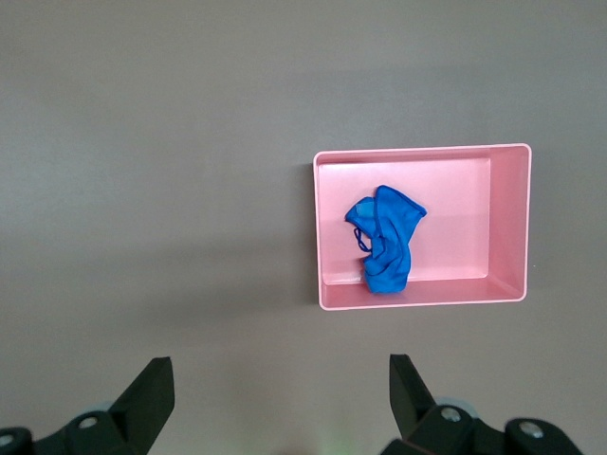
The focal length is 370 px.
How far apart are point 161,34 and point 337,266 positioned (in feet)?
1.62

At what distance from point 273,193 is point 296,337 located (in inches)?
10.57

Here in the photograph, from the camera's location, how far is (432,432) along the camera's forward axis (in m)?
0.10

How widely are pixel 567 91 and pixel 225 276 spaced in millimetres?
669

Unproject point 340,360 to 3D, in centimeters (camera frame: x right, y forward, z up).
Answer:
(6.6, 68.5, -24.6)

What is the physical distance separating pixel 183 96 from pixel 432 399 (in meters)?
0.62

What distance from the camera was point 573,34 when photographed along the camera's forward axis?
0.60 meters

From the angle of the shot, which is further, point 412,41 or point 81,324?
point 81,324

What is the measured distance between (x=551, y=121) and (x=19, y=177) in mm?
927

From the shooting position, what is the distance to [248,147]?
62.9cm

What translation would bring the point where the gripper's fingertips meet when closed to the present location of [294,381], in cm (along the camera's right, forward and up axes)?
(-1.1, 52.8, -22.9)

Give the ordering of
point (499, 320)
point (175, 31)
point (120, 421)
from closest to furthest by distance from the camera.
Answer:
point (120, 421)
point (175, 31)
point (499, 320)

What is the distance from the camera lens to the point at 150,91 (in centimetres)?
61.6

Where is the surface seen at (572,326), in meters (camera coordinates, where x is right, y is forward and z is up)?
(0.493, 0.673, -0.181)

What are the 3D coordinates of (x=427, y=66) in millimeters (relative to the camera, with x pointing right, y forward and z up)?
(202, 608, 271)

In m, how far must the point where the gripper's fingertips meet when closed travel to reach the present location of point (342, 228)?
0.49

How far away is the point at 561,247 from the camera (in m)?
0.65

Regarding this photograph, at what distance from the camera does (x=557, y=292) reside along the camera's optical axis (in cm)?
66.3

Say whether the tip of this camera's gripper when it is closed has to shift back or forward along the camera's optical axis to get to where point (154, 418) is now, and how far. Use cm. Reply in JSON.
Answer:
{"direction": "back", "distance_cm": 3.2}

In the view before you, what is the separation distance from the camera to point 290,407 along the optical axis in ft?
2.29

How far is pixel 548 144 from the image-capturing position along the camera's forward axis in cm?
62.5

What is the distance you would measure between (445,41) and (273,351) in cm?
61.7

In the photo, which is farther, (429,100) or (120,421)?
(429,100)

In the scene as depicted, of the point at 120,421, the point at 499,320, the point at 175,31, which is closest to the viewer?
the point at 120,421

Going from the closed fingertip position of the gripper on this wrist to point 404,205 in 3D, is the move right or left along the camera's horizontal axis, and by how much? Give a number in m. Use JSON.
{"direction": "right", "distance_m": 0.175}

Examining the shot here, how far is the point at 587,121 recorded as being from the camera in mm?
620

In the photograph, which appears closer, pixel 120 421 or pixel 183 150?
pixel 120 421
